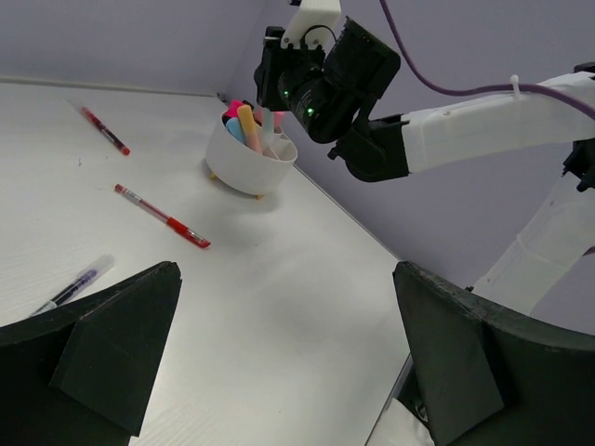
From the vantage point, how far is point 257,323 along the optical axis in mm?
447

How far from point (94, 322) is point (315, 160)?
822 millimetres

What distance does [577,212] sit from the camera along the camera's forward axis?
0.370 metres

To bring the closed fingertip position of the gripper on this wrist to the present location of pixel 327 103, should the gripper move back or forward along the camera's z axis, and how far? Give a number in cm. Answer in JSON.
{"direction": "forward", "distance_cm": 23.7}

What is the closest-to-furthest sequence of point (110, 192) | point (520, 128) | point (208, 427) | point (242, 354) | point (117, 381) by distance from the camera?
1. point (117, 381)
2. point (208, 427)
3. point (520, 128)
4. point (242, 354)
5. point (110, 192)

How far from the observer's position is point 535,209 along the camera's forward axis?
0.679 m

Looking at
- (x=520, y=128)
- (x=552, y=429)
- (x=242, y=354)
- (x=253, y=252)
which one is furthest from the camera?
(x=253, y=252)

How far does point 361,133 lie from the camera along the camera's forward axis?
385 mm

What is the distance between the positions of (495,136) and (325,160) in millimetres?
533

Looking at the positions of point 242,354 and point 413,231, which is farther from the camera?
point 413,231

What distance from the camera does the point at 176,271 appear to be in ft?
0.492

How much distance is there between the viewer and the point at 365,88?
1.234ft

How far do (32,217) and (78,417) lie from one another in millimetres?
392

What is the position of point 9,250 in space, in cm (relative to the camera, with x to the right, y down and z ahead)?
(-28.3, 2.2, 35.1)

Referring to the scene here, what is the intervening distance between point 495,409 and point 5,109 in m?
0.640

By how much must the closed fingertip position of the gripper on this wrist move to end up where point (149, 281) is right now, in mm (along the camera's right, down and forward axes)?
(-45, 1, -28)

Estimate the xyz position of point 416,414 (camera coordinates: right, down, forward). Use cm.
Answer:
(15.2, 24.2, 46.8)

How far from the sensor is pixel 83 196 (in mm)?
449

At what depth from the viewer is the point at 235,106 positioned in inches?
24.61

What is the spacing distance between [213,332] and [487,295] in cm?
33.1

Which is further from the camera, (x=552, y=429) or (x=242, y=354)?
(x=242, y=354)

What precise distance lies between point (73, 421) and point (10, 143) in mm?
506

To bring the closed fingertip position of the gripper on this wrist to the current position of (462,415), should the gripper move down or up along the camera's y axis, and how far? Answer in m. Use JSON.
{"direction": "down", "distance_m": 0.030}

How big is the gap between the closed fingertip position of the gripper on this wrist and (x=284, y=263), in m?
0.416

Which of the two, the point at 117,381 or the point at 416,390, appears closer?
the point at 117,381

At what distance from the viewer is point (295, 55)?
16.99 inches

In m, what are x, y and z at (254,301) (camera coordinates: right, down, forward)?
(-0.060, 0.095, 0.472)
